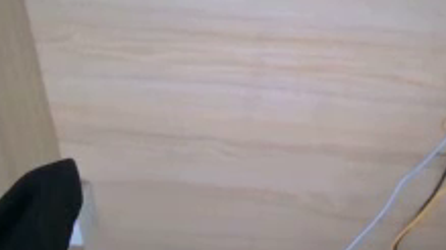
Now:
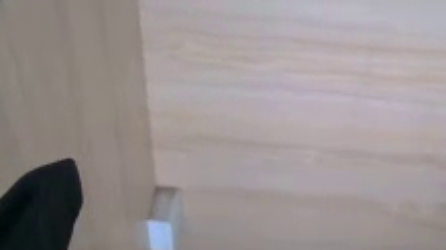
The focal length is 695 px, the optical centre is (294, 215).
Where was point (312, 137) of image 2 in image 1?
[212, 128]
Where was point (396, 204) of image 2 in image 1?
[304, 195]
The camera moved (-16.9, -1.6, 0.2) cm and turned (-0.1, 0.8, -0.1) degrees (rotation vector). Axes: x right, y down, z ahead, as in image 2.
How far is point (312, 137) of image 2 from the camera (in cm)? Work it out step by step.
Same point in image 1: (212, 128)
Lens distortion: small
With the camera's turn undone = (212, 128) rotated by (0.1, -0.8, 0.1) degrees = (202, 126)
Parallax in x = 202 - 312 = -110 px
Pixels from centre = 202 - 294 = -92 px
Depth = (focal length * move right - pixels from centre * move ahead) / parallax = (695 * (-16.9) - (-92) * 0.2) / (-110) = (-11745.5 - (-18.4)) / (-110) = -11727.1 / (-110) = 106.6 cm
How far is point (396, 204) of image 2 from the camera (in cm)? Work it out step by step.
Same point in image 1: (304, 195)
Lens distortion: small
With the camera's turn undone = (304, 195) rotated by (0.1, -0.8, 0.1) degrees = (294, 194)
Parallax in x = 294 - 396 = -102 px
Pixels from centre = 294 - 294 = 0 px
Depth = (focal length * move right - pixels from centre * move ahead) / parallax = (695 * (-16.9) - 0 * 0.2) / (-102) = (-11745.5 - 0) / (-102) = -11745.5 / (-102) = 115.2 cm
